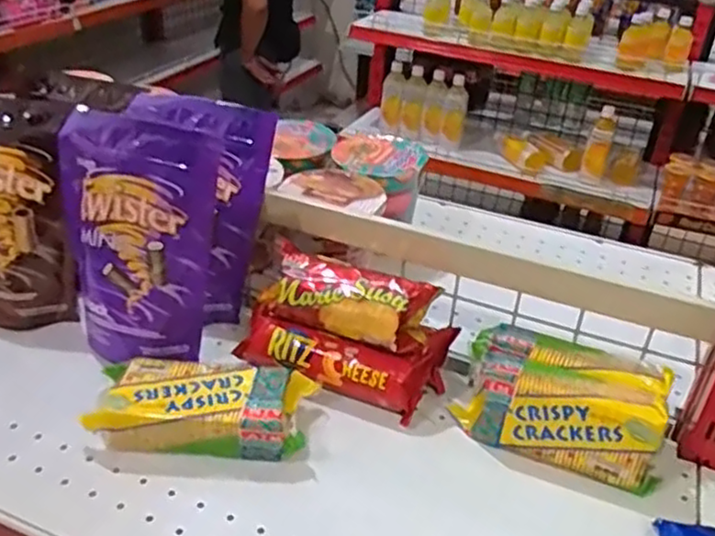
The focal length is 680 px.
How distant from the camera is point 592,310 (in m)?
0.56

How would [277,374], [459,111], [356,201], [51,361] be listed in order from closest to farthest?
[277,374] < [51,361] < [356,201] < [459,111]

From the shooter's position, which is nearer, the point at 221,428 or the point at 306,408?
the point at 221,428

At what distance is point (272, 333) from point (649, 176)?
1546 mm

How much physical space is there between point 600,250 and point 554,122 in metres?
1.25

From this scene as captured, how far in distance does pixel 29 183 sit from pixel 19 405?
19.2cm

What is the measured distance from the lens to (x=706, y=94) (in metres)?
1.58

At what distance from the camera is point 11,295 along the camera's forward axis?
2.107ft

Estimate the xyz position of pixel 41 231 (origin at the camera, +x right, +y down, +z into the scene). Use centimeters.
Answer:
(-28.6, -3.3, 63.0)

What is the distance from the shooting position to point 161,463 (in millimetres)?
519

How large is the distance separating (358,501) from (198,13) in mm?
2602

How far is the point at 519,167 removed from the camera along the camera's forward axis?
1.72m

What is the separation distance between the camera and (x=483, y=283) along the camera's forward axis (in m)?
0.60

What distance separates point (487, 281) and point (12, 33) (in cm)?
177.3

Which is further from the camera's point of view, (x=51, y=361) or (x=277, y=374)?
(x=51, y=361)

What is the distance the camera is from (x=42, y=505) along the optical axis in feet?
1.63

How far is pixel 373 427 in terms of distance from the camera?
1.867 ft

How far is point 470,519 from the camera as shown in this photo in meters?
0.50

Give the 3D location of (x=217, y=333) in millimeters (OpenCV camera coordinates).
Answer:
(-135, 64, 666)

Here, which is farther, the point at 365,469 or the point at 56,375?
the point at 56,375

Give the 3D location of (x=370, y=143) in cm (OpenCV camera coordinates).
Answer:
(1.5, -14.5, 79.8)

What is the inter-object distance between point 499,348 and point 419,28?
1.40m

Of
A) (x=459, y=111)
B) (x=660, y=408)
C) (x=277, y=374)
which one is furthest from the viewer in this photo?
(x=459, y=111)
